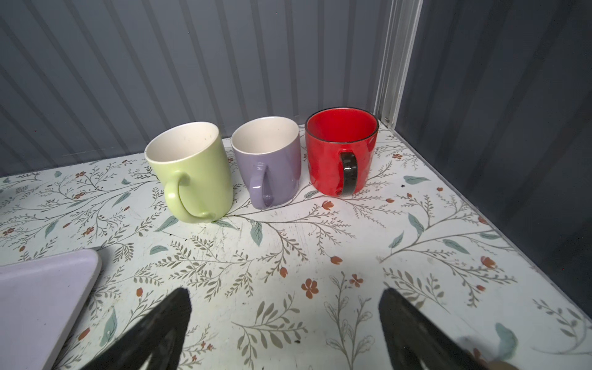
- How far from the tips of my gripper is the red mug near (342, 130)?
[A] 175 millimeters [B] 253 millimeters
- B
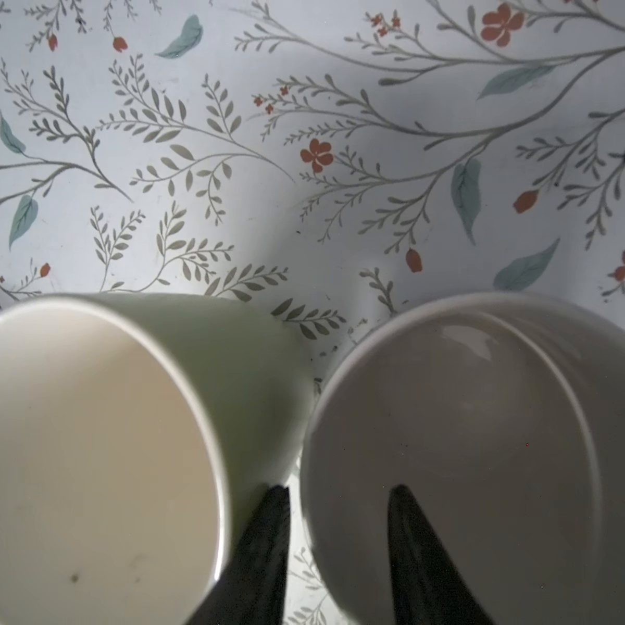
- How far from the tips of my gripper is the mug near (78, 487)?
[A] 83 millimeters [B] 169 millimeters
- A
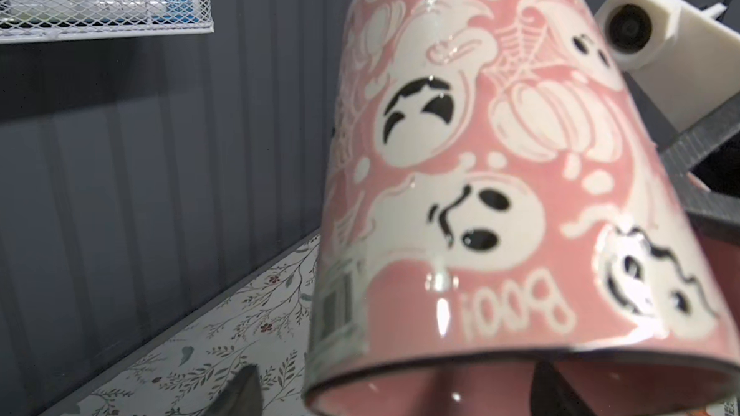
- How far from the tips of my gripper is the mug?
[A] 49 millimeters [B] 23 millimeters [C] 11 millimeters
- A
